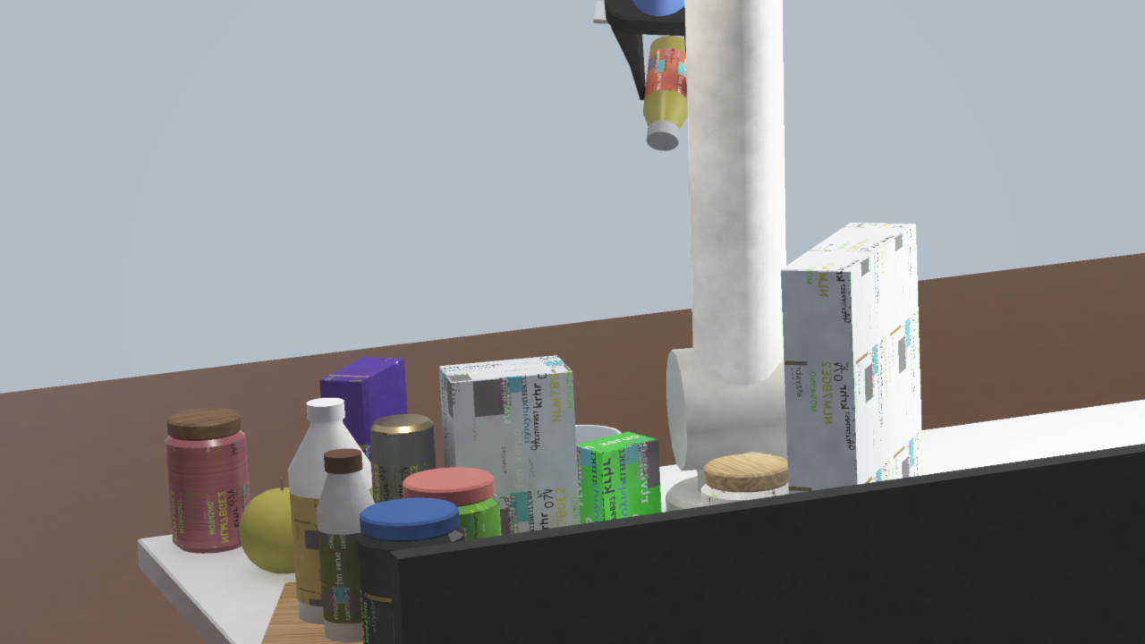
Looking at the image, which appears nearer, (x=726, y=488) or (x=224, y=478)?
(x=726, y=488)

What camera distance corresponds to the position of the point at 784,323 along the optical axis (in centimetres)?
255.7

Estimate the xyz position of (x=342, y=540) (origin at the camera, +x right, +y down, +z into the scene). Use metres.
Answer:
(-0.180, 0.171, 2.635)

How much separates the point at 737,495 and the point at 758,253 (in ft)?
0.75

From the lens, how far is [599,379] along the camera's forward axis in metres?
7.02

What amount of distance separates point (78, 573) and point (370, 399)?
9.899 ft

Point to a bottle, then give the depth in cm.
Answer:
(342, 543), 263.5 cm

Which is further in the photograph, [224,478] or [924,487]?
[224,478]

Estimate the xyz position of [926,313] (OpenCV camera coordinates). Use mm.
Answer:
(788, -19, 7502)

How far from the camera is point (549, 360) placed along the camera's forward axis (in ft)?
9.22

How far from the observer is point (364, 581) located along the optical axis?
2.58 m

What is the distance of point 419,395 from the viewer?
695.5 cm

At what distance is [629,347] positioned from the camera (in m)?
7.31

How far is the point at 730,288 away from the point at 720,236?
4.6cm

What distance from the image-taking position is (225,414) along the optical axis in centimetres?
293.6

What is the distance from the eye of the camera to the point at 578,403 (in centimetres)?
681.5

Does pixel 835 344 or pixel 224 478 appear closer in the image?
pixel 835 344

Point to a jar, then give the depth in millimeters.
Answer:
[207, 478], 2912 millimeters

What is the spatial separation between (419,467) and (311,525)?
134 millimetres
